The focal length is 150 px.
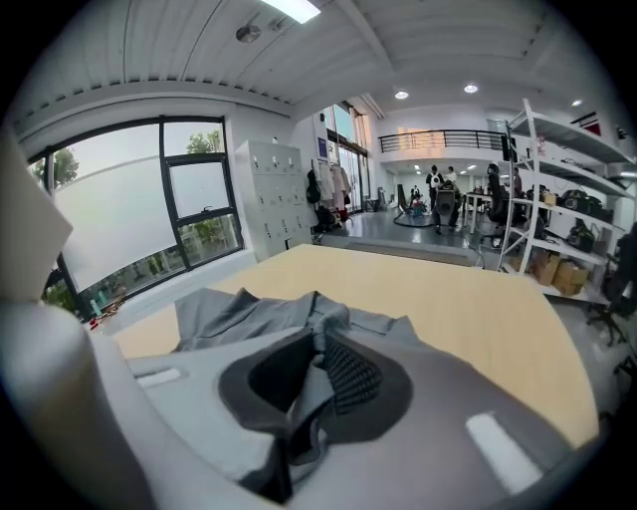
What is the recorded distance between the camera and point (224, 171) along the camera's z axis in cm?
187.8

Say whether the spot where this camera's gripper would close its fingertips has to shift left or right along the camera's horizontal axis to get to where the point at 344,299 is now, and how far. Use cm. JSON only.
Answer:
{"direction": "right", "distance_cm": 6.4}

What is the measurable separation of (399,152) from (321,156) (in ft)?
15.540

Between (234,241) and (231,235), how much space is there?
112 mm

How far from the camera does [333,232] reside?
3094mm

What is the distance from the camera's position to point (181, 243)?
5.146 feet

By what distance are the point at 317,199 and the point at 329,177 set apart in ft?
1.747

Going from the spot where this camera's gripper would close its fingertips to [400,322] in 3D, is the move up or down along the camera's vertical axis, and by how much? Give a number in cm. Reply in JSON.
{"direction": "down", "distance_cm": 6.3}

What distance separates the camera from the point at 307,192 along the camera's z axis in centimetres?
282.1

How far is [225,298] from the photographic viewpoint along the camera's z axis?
0.376 m

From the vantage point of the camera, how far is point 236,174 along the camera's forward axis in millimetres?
1824

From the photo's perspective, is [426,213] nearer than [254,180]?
No

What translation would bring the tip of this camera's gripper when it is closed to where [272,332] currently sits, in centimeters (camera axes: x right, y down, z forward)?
(-8.3, 9.0, 14.9)

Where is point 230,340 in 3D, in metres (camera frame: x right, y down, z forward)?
(-0.169, 0.159, 0.235)

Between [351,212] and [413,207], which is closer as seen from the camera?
[413,207]

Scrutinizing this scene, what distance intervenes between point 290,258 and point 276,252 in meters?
1.490

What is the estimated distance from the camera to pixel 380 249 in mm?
2170

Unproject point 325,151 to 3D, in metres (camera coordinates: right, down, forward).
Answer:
(0.131, -2.515, 3.206)

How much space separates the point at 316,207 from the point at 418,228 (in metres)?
2.196

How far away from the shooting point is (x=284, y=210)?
6.740 feet

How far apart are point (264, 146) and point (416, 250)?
2542 millimetres

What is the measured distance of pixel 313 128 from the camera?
9.100 feet

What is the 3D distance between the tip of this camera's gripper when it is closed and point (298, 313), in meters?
0.199

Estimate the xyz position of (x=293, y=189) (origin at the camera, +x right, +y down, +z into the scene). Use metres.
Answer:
(-0.411, -0.989, 2.120)

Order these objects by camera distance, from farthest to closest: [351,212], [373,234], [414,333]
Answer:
[351,212] > [373,234] > [414,333]

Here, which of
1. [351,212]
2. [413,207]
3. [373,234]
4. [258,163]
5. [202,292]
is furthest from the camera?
[351,212]

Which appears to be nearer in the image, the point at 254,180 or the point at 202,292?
the point at 202,292
